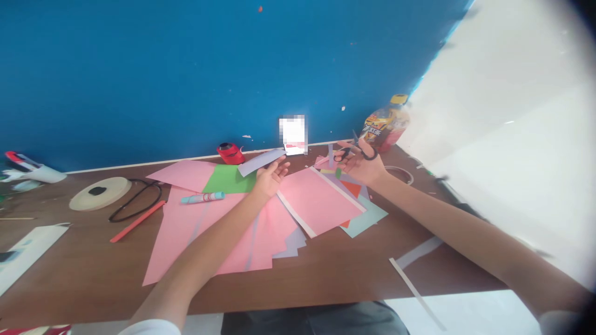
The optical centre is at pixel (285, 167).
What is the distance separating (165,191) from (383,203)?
59.9cm

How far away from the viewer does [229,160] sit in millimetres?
472

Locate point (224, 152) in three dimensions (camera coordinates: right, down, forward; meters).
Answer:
(-0.185, -0.060, 0.445)

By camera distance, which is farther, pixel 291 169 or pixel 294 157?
pixel 294 157

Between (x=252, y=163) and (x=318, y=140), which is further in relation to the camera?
(x=318, y=140)

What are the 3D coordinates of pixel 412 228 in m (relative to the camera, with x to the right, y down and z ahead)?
(0.255, 0.164, 0.293)

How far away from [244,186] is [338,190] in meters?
0.261

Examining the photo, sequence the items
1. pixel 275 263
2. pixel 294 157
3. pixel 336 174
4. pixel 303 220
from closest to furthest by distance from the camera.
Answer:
pixel 275 263, pixel 303 220, pixel 336 174, pixel 294 157

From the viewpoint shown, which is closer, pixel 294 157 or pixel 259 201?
pixel 259 201

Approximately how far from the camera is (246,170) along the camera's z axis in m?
0.421

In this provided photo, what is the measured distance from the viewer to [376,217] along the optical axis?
31.9cm

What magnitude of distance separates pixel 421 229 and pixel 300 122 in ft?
1.435

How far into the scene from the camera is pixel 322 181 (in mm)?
408

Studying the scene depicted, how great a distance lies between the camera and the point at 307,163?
0.472m

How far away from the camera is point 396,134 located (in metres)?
0.395

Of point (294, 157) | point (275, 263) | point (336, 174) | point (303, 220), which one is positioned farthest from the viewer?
point (294, 157)

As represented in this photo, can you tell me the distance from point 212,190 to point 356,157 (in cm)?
40.9

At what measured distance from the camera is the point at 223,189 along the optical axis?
0.422 m

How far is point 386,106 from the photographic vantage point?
1.386 ft

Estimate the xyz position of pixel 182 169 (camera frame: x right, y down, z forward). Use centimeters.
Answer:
(-34.4, 1.0, 48.8)

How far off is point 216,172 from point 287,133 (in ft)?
0.921

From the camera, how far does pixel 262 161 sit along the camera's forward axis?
44.9 centimetres

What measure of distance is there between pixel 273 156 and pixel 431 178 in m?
0.434
